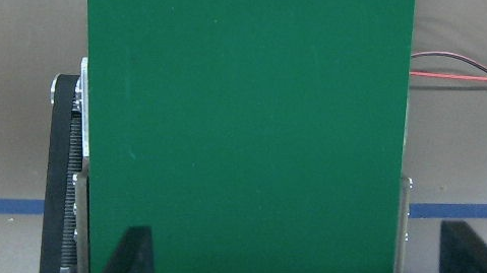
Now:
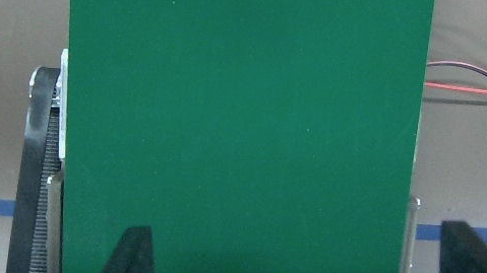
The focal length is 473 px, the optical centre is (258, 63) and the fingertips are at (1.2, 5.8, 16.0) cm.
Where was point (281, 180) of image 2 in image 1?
[284, 174]
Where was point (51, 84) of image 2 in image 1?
[70, 90]
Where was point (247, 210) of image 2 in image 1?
[255, 204]
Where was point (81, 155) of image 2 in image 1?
[104, 154]
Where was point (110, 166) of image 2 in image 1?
[130, 164]
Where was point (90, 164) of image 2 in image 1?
[112, 162]
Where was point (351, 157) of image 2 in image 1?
[346, 147]
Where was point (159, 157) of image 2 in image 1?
[174, 154]
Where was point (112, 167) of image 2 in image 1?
[132, 165]
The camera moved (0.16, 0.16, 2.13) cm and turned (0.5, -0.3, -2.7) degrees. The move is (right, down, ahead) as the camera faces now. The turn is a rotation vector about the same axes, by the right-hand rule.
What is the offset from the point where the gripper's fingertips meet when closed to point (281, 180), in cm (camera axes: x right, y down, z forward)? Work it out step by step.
Match in image 1: (284, 174)
Lens distortion: small
With the camera's turn undone = (284, 174) rotated by (-0.5, 0.3, 2.7) degrees = (281, 180)
Shift in x = 281 − 281 = 0 px, too small to triangulate
Estimated depth ≈ 20.3 cm
Right of the camera = (x − centre x) × depth / focal length = (281 − 258) × 20.3 / 473 = 1.0 cm
Down from the camera = (y − centre y) × depth / focal length = (180 − 63) × 20.3 / 473 = 5.0 cm
Offset = (right, down, depth) − fingertips = (1.0, 5.0, 20.3) − (1.2, 5.8, 16.0) = (-0.2, -0.8, 4.3) cm
Would closing now pinch that exact spot? no
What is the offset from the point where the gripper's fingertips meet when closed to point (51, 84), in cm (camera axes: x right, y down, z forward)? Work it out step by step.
Match in image 1: (70, 90)
Lens distortion: small
With the camera's turn undone = (70, 90) rotated by (-0.5, 0.3, 2.7) degrees = (72, 85)
Shift in x = 72 − 51 = 21 px
Pixels from centre = 72 − 258 = -186 px
Depth = (focal length × move right − pixels from centre × move ahead) / shift = (473 × 0.16 − (-186) × 2.13) / 21 = (75.68 − (-396.18)) / 21 = 471.86 / 21 = 22.5 cm
Right of the camera = (x − centre x) × depth / focal length = (51 − 258) × 22.5 / 473 = -9.8 cm
Down from the camera = (y − centre y) × depth / focal length = (84 − 63) × 22.5 / 473 = 1.0 cm
Offset = (right, down, depth) − fingertips = (-9.8, 1.0, 22.5) − (1.2, 5.8, 16.0) = (-11.0, -4.8, 6.5) cm
Would closing now pinch that exact spot? no
